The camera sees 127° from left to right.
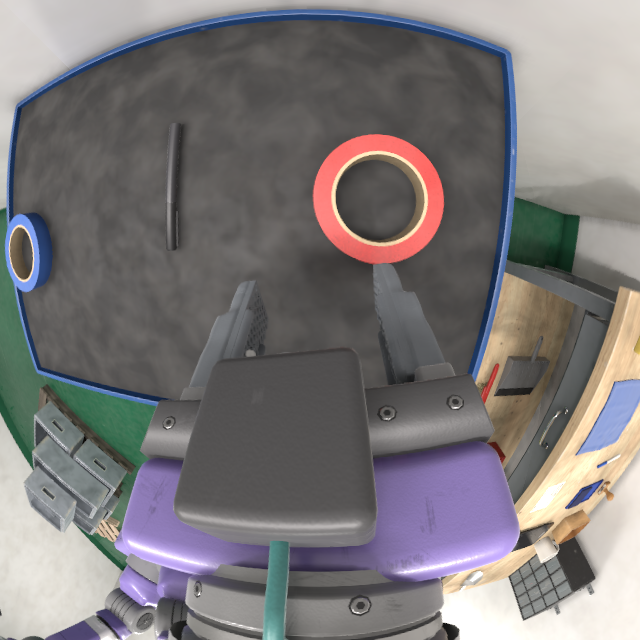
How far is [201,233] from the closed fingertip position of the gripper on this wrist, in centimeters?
16.9

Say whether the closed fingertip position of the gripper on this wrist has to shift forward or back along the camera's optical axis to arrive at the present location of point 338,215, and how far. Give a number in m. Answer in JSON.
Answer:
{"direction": "forward", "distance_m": 0.069}

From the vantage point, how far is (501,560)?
0.718 meters

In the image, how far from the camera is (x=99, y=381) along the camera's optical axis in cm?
33.1

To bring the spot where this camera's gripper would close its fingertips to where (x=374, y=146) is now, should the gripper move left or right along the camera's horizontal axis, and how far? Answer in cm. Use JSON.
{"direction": "right", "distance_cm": 4.6}

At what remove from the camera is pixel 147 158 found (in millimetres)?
230

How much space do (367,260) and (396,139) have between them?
10.9 cm

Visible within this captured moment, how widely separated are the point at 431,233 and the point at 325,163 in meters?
0.107

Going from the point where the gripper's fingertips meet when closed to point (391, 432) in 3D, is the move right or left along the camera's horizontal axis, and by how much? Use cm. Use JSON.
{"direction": "right", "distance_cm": 1.8}

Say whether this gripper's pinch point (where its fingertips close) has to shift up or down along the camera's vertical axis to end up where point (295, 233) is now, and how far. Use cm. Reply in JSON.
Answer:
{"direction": "up", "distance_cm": 6.5}

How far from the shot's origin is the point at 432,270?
26.5cm

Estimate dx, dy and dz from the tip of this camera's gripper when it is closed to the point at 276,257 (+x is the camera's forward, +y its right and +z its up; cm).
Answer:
(10.8, -4.0, 4.4)

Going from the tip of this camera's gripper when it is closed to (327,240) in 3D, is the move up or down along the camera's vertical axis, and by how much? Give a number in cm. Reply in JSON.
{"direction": "up", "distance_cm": 5.8}

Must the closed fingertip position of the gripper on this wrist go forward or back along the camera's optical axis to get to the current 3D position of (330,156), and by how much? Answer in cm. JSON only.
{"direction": "forward", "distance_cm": 5.2}

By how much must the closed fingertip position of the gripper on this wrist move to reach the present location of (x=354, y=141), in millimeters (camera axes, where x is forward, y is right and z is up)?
(46, 30, 131)

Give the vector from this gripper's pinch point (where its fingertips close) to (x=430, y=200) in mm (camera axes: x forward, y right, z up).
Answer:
(61, 95, 87)

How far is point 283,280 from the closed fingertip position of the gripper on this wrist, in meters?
0.123

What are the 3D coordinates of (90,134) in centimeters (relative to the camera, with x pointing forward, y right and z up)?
(21.3, -27.2, 22.0)

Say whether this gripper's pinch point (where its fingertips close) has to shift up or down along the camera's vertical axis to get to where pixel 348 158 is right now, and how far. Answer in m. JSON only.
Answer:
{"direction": "up", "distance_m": 0.117}

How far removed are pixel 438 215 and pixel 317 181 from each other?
107 mm
